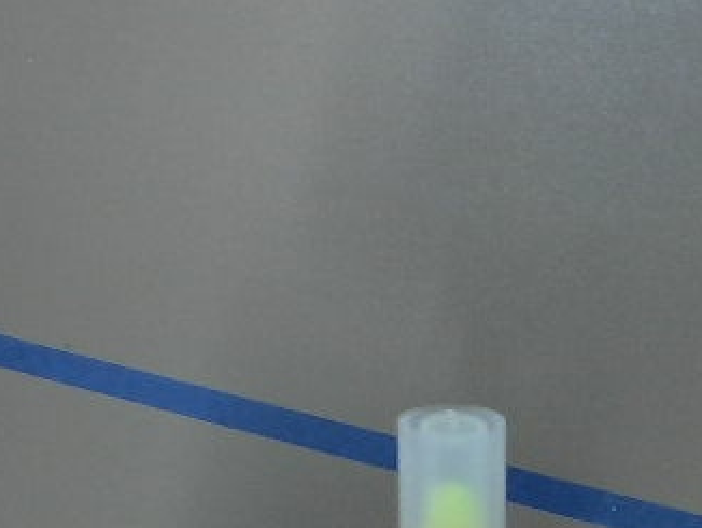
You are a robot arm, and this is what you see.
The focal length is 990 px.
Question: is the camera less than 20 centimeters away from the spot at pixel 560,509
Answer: no

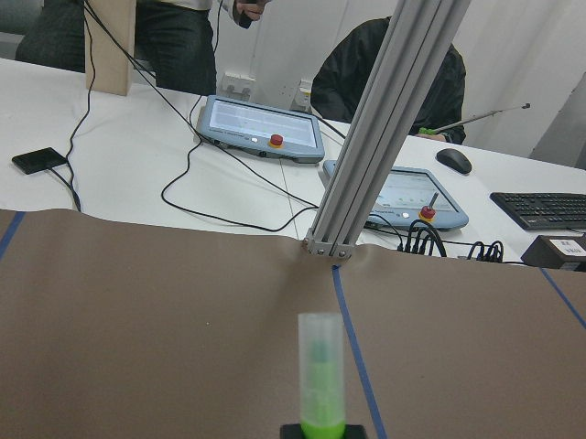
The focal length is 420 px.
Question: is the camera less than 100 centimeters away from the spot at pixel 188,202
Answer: yes

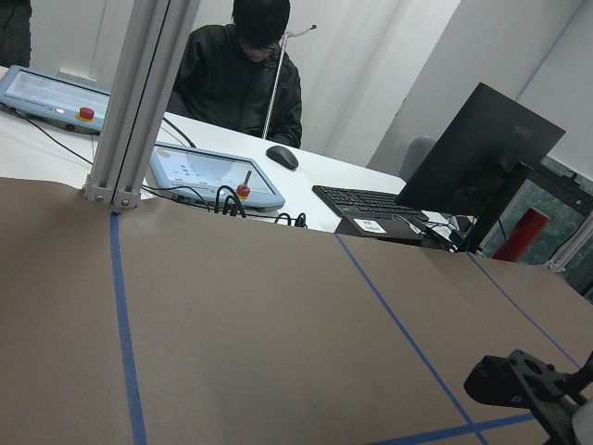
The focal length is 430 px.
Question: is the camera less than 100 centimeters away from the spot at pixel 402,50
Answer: no

